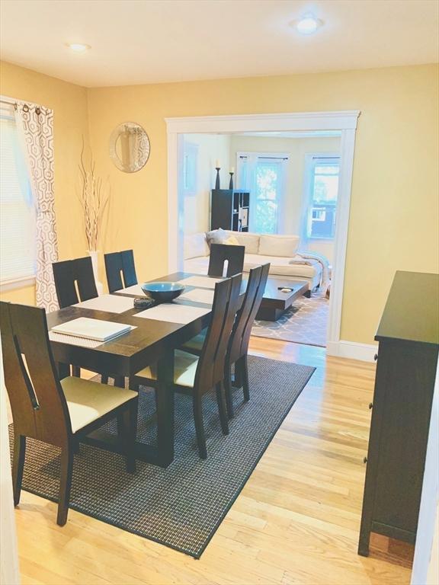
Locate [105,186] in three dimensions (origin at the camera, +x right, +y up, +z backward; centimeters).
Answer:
(-129, 121, -504)

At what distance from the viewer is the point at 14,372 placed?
201cm

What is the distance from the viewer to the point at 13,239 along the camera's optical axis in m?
4.20

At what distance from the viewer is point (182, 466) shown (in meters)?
2.50

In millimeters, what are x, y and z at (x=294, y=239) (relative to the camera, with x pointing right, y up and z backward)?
(1235, 872, -7301)

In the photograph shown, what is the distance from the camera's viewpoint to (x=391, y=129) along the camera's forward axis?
3.79 m

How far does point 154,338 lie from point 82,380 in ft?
1.73

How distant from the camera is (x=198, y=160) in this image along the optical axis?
7750 mm

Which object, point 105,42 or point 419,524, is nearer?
point 419,524

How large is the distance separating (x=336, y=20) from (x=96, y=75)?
8.12ft

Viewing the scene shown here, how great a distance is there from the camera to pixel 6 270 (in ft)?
13.5

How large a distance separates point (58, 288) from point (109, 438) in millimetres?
1078

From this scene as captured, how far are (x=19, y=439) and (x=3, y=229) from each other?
254 cm

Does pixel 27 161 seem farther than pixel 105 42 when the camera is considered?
Yes

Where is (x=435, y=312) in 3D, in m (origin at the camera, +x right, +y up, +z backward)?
(1.00, -0.09, -2.06)

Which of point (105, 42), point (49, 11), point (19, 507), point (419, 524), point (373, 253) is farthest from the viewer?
point (373, 253)

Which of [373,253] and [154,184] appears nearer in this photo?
[373,253]

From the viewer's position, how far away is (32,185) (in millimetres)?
4211

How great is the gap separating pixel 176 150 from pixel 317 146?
481cm

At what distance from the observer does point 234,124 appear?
14.1 feet

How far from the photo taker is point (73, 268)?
309 centimetres

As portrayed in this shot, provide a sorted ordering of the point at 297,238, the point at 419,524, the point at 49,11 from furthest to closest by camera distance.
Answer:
1. the point at 297,238
2. the point at 49,11
3. the point at 419,524

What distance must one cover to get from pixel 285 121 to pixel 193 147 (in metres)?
3.65
